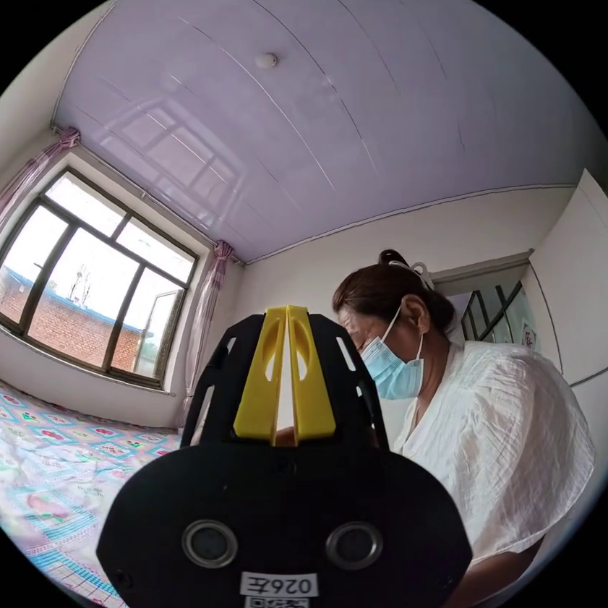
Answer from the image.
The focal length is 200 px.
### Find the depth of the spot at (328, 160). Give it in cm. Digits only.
166.2

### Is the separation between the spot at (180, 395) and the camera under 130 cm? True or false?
false

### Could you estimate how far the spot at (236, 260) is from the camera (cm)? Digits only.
298.6

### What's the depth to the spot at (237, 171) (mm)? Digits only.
1771

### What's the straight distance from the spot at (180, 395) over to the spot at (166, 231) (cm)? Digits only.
218.2

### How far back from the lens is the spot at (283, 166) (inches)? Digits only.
68.3

